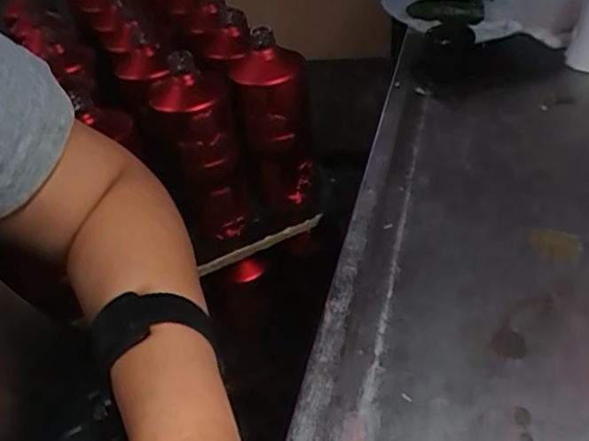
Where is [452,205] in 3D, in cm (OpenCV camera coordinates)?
(14.3, -1.3, 52.3)

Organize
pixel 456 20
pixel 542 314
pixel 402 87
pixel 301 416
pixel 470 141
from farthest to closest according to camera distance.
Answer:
pixel 456 20 > pixel 402 87 > pixel 470 141 > pixel 542 314 > pixel 301 416

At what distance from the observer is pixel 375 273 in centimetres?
45.5

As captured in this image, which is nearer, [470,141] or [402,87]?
[470,141]

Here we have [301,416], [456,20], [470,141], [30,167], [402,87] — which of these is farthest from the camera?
[456,20]

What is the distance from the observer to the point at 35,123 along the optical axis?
28.7 cm

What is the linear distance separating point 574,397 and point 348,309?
6.13 inches

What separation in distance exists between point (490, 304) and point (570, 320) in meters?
0.06

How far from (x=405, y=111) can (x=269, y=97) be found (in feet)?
0.55

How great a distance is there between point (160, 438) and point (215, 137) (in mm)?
421

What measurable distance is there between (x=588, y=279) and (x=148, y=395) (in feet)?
1.14

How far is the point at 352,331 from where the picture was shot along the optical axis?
40.8cm

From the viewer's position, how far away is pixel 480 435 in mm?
346

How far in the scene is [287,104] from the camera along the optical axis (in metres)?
0.65

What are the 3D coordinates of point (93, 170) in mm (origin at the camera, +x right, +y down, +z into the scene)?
(-122, -30, 352)

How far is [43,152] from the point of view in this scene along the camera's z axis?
0.29 meters

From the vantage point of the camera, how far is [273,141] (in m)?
0.66

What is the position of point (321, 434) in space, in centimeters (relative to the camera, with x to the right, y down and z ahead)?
(1.6, 12.8, 34.6)

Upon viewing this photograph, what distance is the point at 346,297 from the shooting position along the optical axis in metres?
0.43

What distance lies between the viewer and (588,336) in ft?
1.30

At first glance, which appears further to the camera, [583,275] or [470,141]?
[470,141]

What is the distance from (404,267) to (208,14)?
48.5cm

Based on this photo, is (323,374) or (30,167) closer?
(30,167)
